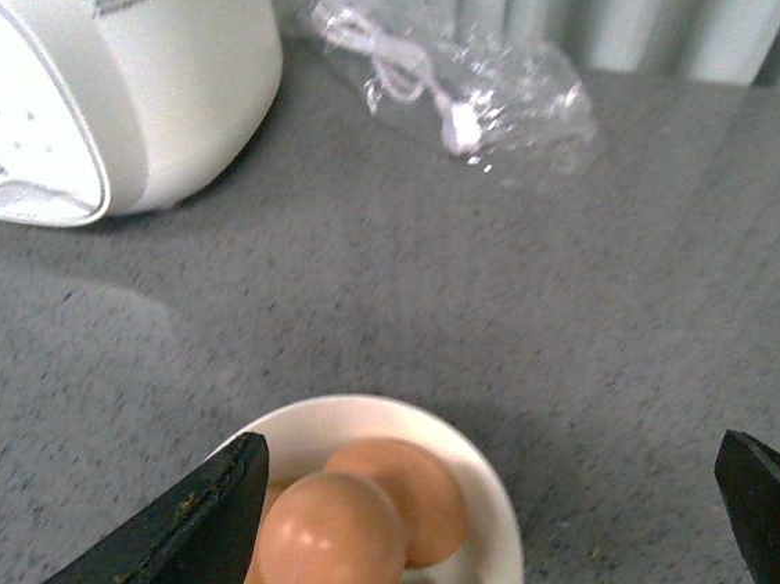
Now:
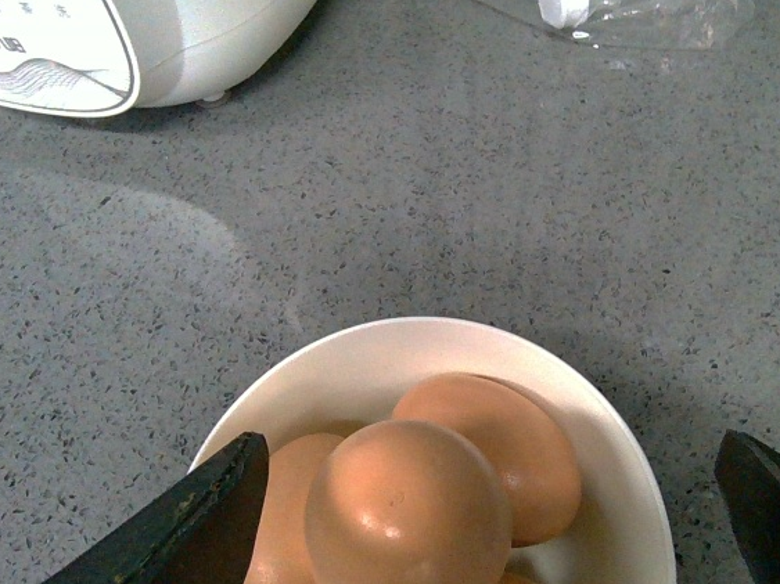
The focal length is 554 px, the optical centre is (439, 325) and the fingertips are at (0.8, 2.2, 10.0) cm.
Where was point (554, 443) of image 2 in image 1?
[446, 489]
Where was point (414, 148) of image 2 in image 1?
[341, 252]
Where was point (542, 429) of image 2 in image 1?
[437, 479]
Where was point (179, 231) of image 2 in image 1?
[138, 322]
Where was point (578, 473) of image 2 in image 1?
[462, 511]
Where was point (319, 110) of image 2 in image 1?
[260, 217]
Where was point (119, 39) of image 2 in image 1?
[96, 168]
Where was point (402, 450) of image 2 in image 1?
[330, 492]
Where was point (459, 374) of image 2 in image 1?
[375, 438]
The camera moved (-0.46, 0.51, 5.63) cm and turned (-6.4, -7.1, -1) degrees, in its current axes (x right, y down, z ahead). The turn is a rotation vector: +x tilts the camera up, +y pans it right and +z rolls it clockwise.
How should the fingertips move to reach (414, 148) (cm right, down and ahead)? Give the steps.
Same point in image 1: (341, 252)
Lens distortion: small
Corrected for the turn = (341, 252) rotated by (6.4, 7.1, 1) degrees = (411, 188)
Parallax in y = 188 - 148 = 40 px
Pixels from centre = 188 - 325 = -137 px
Depth = (focal length · move down - pixels from centre · move ahead) / parallax = (554 · 0.51 - (-137) · 5.63) / 40 = (282.54 - (-771.31)) / 40 = 1053.85 / 40 = 26.3 cm
Right of the camera = (x - centre x) · depth / focal length = (414 - 439) · 26.3 / 554 = -1.2 cm
Down from the camera = (y - centre y) · depth / focal length = (148 - 325) · 26.3 / 554 = -8.4 cm
Offset = (right, down, depth) - fingertips = (-1.2, -8.4, 26.3) - (0.8, 2.2, 10.0) = (-2.0, -10.6, 16.3) cm
Would the fingertips close on that exact spot? no
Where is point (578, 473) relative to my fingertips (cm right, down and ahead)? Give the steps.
Same point in image 1: (462, 511)
Lens distortion: small
Corrected for the turn = (462, 511) rotated by (6.4, 7.1, 1) degrees = (527, 447)
Parallax in x = 527 - 578 = -51 px
Pixels from centre = 527 - 439 = 88 px
Depth = (focal length · move right - pixels from centre · move ahead) / parallax = (554 · (-0.46) - 88 · 5.63) / (-51) = (-254.84 - 495.44) / (-51) = -750.28 / (-51) = 14.7 cm
Right of the camera = (x - centre x) · depth / focal length = (578 - 439) · 14.7 / 554 = 3.7 cm
Down from the camera = (y - centre y) · depth / focal length = (473 - 325) · 14.7 / 554 = 3.9 cm
Offset = (right, down, depth) - fingertips = (3.7, 3.9, 14.7) - (0.8, 2.2, 10.0) = (2.9, 1.7, 4.7) cm
Would the fingertips close on that exact spot? no
